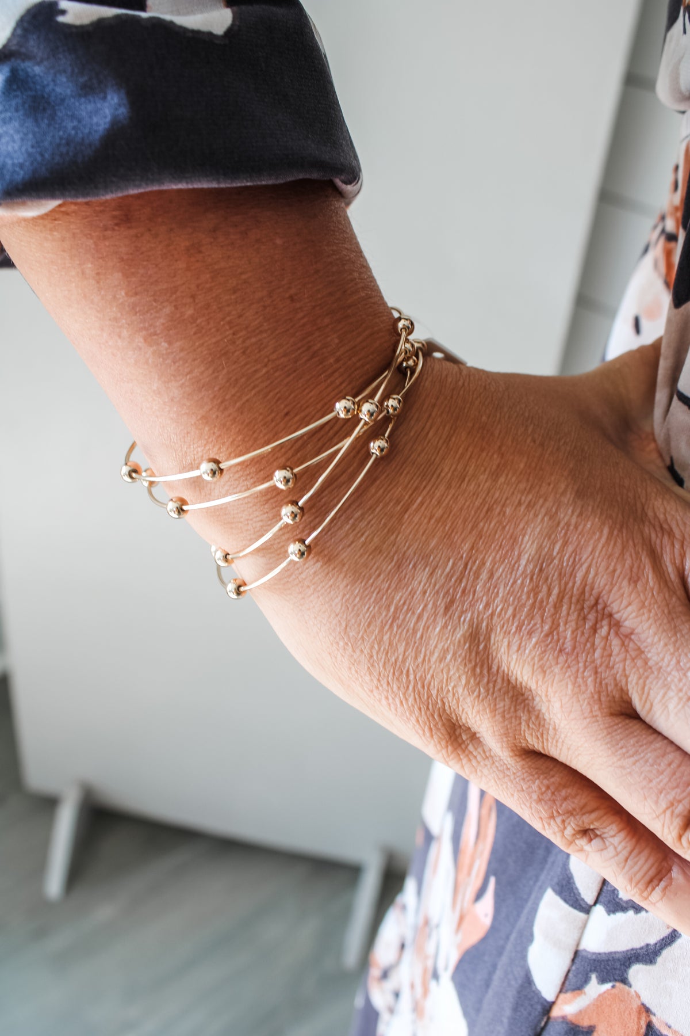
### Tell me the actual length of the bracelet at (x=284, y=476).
Approximately 6.3 centimeters.

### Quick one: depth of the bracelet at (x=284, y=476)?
Approximately 21.7 centimeters.

